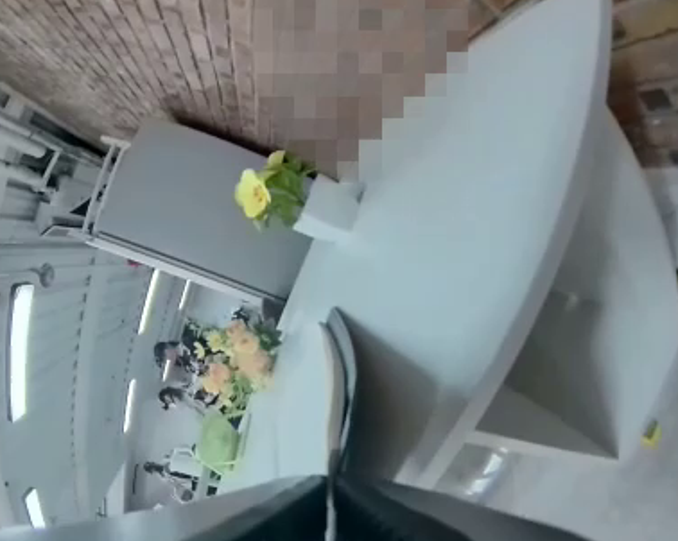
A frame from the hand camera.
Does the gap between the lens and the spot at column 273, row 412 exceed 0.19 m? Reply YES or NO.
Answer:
YES
